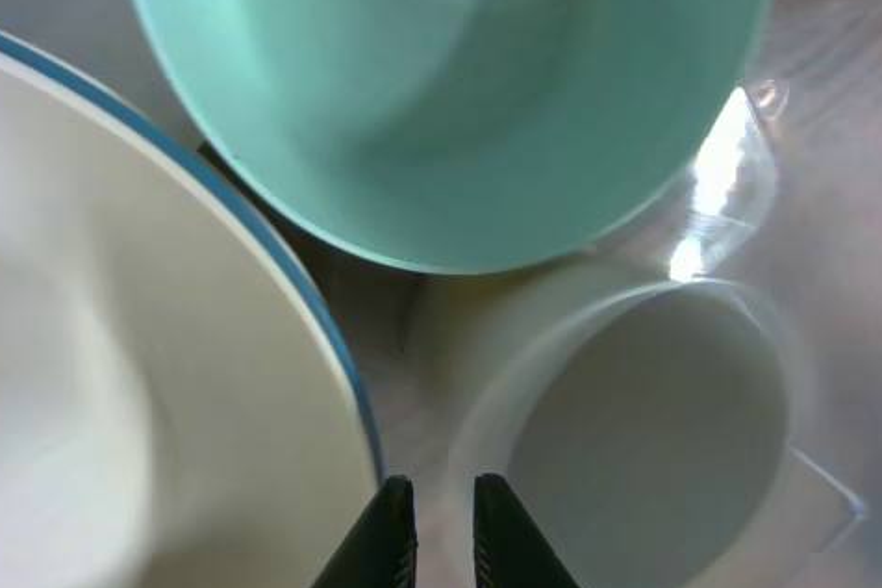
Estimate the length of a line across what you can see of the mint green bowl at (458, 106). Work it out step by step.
Physical size ≈ 9.9 cm
Opposite edges: (193, 115), (716, 115)
Apparent size = 716 − 193 = 523 px
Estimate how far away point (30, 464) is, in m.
0.145
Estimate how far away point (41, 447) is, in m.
0.145
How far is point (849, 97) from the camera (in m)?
0.221
